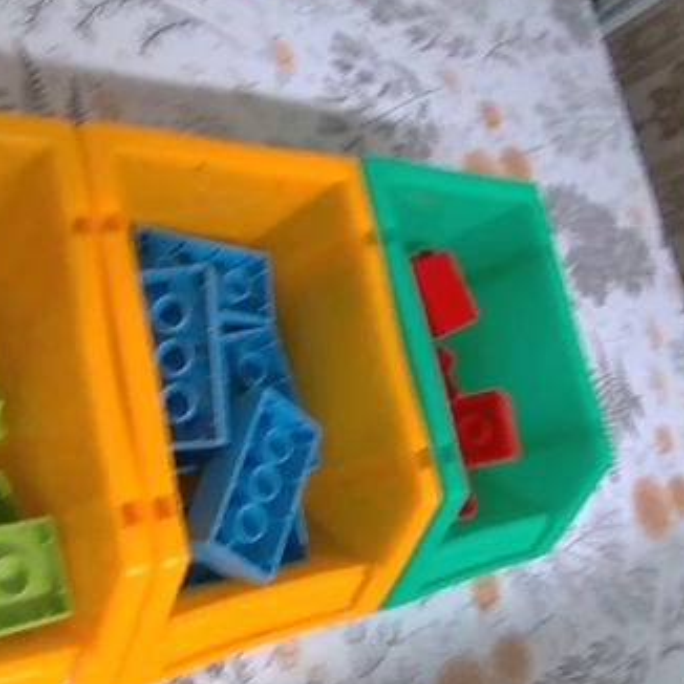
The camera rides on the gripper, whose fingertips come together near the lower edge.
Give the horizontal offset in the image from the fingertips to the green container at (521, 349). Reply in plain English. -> The TCP must translate sideways to align with the green container at (521, 349), by 114 mm to the right.
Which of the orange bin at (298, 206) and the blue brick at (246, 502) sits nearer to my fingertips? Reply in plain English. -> If you compare the orange bin at (298, 206) and the blue brick at (246, 502), the one nearest the gripper jaws is the blue brick.
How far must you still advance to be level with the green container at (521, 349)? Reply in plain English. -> The along-axis distance from the fingertips to the green container at (521, 349) works out to 301 mm.
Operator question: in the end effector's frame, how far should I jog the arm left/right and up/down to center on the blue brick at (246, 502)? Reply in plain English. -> The in-plane displacement from the gripper axis to the blue brick at (246, 502) amounts to 16 mm to the left and 94 mm down.
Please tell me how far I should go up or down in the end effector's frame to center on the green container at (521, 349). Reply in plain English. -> The TCP, moving up or down in gripper coordinates to center on the green container at (521, 349), needs to go 92 mm down.
